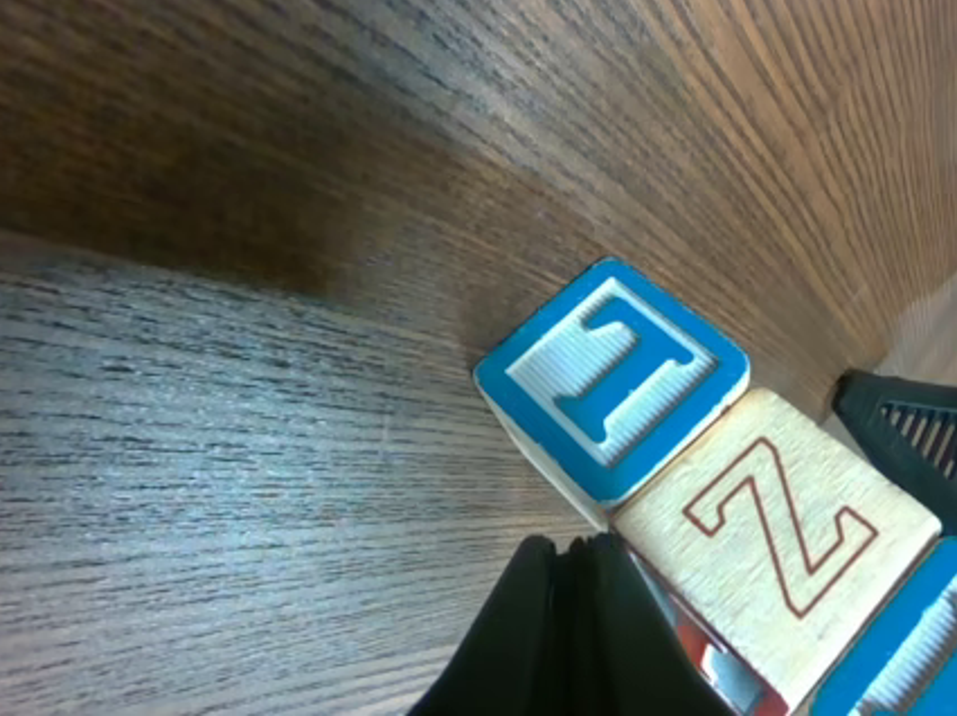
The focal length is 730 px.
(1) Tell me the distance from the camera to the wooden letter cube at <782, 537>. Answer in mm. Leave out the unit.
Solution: 88
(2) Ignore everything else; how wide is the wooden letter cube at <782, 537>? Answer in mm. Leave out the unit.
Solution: 28
